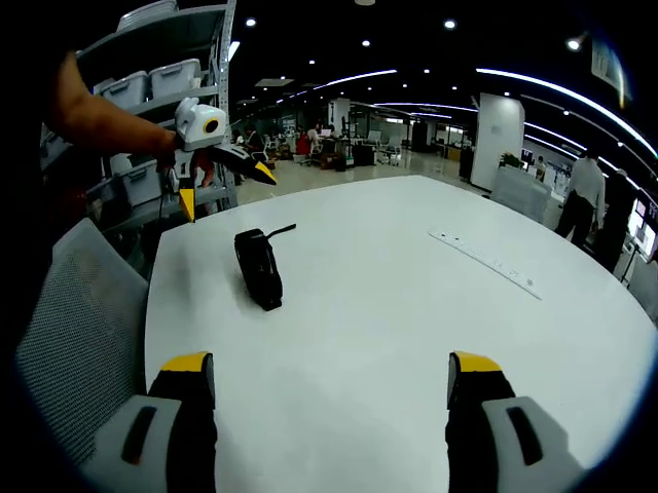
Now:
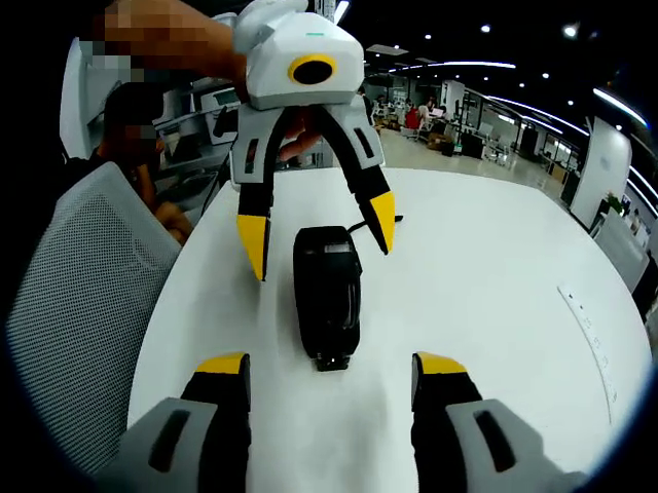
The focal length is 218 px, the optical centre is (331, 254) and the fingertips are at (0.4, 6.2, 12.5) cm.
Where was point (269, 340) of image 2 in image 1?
[230, 308]
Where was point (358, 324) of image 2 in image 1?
[278, 276]
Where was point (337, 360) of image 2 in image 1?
[274, 298]
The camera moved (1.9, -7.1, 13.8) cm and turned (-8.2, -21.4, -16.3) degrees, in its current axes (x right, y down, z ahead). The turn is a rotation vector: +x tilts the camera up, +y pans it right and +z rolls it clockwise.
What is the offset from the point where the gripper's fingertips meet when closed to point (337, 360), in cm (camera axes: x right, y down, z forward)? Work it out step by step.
Match in image 1: (274, 298)
Lens distortion: too large to triangulate
Estimated depth ≈ 14.8 cm
Right of the camera ≈ 0.4 cm
Down from the camera ≈ 7.9 cm
From the fingertips = (right, down, depth) - fingertips = (0.4, 7.9, 14.8) - (0.4, 6.2, 12.5) = (0.0, 1.7, 2.3) cm
Is that point where the fingertips would close? no
